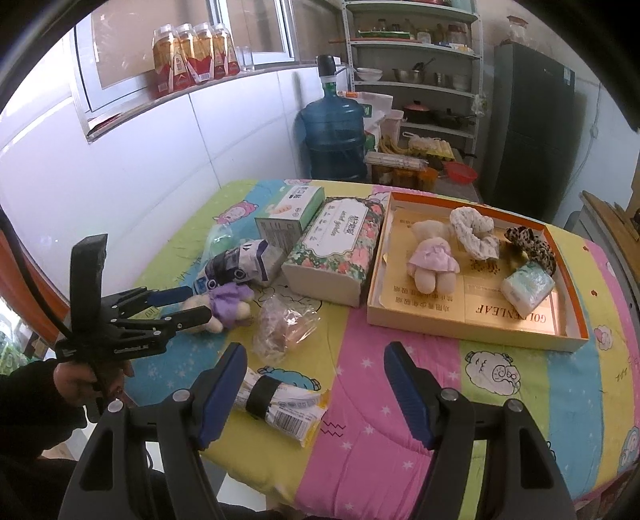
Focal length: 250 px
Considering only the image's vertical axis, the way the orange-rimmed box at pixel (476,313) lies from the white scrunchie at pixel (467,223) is down.
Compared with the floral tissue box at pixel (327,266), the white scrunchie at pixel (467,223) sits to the right in the photo.
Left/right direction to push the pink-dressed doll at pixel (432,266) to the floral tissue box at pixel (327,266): left.
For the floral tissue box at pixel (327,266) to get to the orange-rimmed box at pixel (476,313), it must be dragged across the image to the right.
